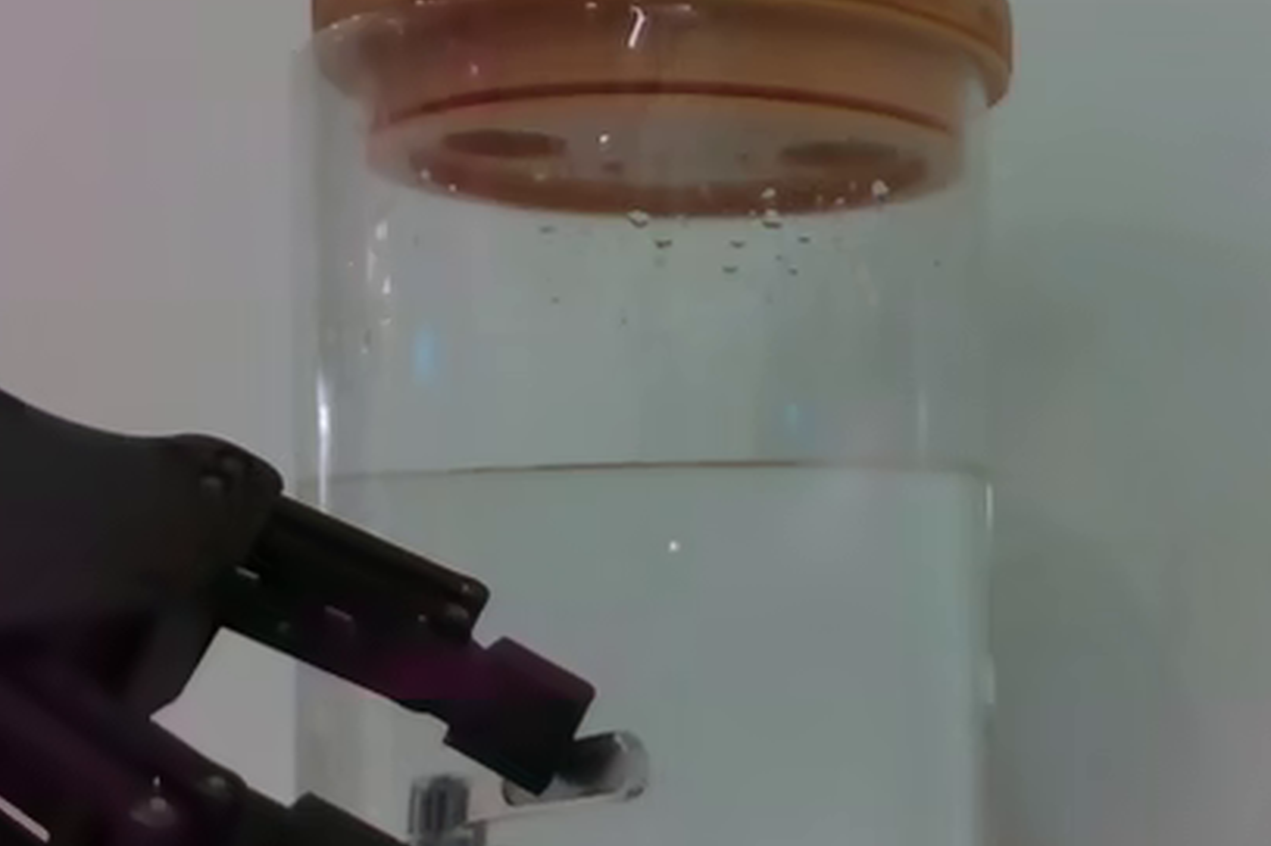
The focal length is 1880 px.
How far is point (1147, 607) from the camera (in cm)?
49.6
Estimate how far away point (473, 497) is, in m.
0.364
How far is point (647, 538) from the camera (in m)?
0.360
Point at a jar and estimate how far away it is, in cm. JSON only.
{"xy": [641, 285], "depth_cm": 36.6}
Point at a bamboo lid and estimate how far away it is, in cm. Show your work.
Location: (663, 60)
Edges: (323, 60), (1010, 60)
Span in pixels = 1010 - 323 = 687 px
Actual span: about 14.3 cm
Distance = focal length * actual span / span in pixels = 1880 * 14.3 / 687 = 39.1 cm
